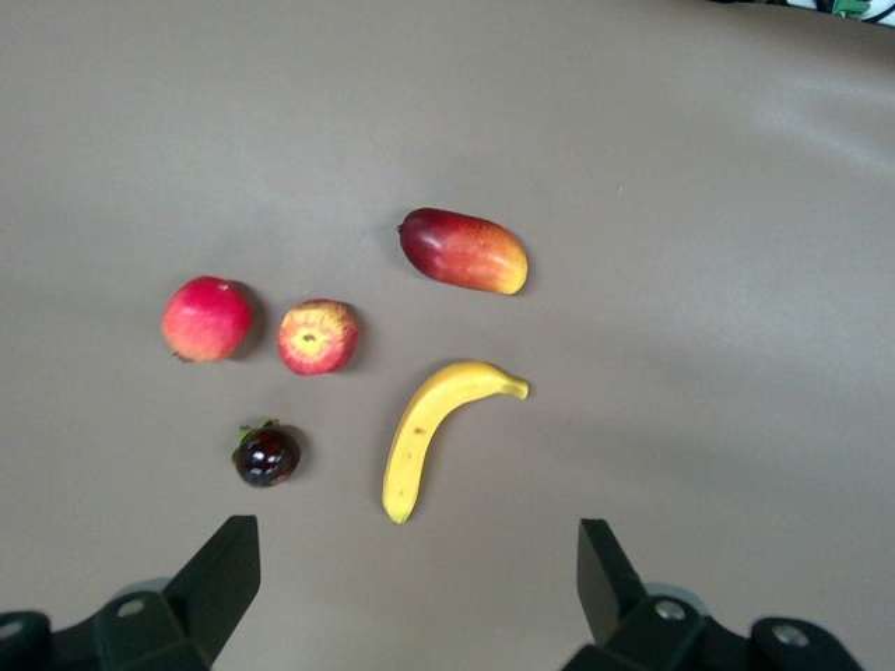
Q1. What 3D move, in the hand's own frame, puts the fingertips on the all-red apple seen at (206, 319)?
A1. left 8.2 inches, up 2.1 inches and forward 12.7 inches

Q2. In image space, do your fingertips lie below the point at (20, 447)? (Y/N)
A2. Y

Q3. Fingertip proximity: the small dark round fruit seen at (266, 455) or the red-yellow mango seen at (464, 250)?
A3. the red-yellow mango

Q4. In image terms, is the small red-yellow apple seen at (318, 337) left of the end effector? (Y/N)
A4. Y

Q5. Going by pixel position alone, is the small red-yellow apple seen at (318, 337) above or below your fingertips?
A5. above

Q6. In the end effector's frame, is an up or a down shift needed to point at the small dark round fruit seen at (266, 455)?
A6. down

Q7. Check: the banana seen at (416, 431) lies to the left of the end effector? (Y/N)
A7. Y

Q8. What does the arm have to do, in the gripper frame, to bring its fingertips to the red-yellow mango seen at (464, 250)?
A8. right 0.8 inches, up 4.5 inches and forward 12.6 inches

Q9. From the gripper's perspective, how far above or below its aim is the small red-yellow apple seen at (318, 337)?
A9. up 1.5 inches

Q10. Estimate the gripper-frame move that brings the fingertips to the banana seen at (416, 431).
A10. left 0.9 inches, down 2.1 inches and forward 13.5 inches

